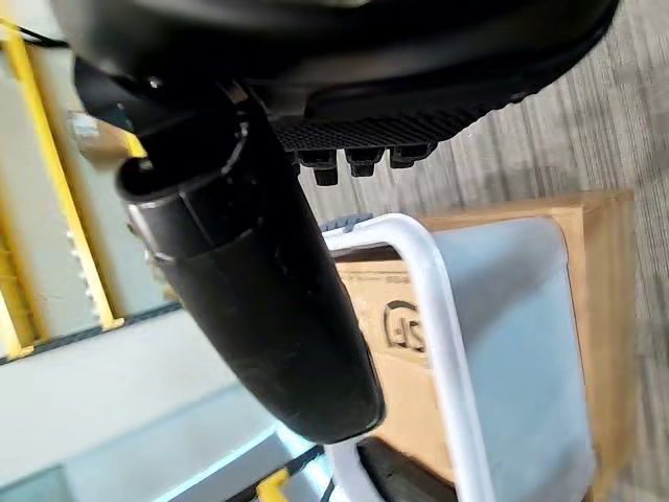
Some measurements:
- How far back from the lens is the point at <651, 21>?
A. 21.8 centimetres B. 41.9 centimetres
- B.
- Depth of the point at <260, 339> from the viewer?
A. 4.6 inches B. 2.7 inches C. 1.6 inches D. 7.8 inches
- B.
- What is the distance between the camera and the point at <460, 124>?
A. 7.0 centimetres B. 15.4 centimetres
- A.
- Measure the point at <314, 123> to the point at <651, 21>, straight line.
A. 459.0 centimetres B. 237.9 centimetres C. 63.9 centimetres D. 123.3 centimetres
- C.
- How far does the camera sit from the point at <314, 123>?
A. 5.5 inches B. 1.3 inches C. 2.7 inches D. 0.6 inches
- C.
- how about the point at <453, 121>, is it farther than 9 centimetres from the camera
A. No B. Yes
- A.
